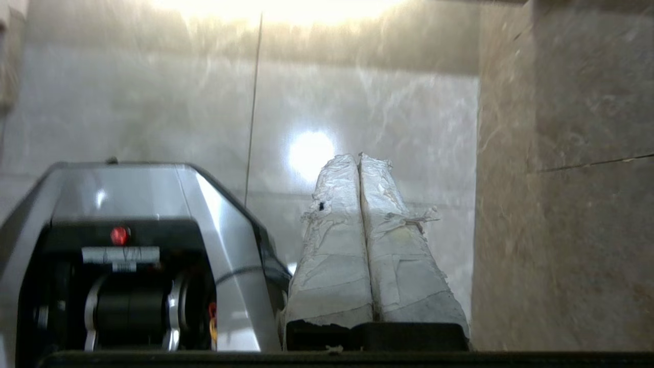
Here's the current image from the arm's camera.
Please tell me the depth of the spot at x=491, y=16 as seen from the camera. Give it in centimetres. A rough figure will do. 79 centimetres
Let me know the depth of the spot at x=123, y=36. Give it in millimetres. 815 millimetres
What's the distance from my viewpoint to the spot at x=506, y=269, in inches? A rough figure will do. 27 inches
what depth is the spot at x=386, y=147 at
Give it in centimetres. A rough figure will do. 82 centimetres
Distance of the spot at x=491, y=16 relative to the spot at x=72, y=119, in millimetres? 1053 millimetres
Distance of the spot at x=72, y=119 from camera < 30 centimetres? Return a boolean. False
